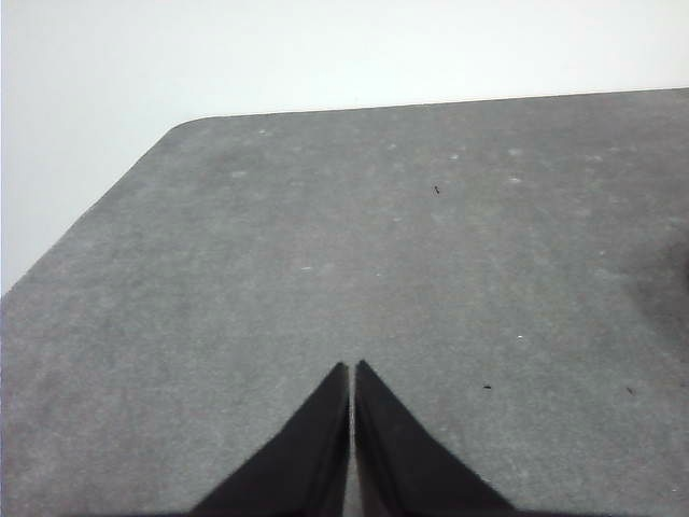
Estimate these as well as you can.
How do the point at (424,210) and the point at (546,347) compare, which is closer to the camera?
the point at (546,347)
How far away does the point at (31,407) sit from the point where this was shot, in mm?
approximately 274 millimetres
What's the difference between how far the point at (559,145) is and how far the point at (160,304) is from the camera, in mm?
approximately 188 millimetres
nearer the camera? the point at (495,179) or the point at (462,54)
the point at (495,179)
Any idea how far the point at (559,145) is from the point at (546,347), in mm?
approximately 323 millimetres
